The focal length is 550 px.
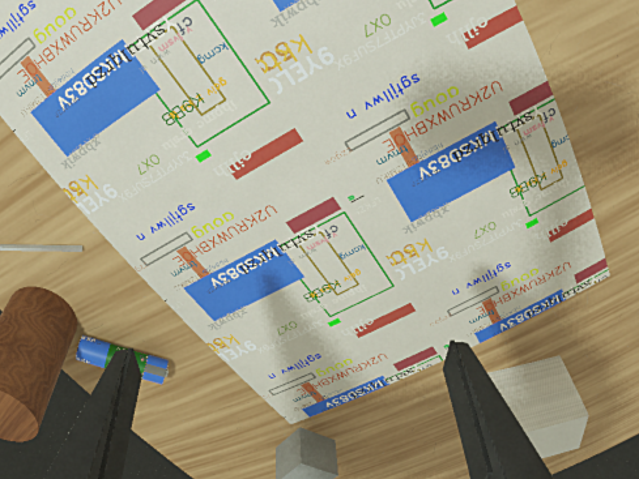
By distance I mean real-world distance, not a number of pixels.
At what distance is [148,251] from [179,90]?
82 millimetres

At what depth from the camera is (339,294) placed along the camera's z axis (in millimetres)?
275

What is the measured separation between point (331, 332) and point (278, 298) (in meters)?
0.04

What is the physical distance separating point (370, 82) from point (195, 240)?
0.11m

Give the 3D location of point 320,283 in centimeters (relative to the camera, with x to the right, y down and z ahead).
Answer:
(0.1, 2.2, 27.1)

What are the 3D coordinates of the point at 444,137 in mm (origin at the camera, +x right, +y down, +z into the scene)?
(54, -43, 231)

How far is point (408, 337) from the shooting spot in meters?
0.29

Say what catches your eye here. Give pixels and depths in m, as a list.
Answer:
- cylinder (20,364): 0.222 m
- battery (105,350): 0.277 m
- block (306,461): 0.316 m

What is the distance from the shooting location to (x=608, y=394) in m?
0.34

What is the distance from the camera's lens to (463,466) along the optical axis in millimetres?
377

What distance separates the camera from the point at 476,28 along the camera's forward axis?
0.20 metres

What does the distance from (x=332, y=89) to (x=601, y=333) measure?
0.23 m

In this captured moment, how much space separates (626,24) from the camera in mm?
204

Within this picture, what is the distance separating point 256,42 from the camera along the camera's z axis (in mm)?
203

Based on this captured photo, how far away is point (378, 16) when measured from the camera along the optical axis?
7.87 inches
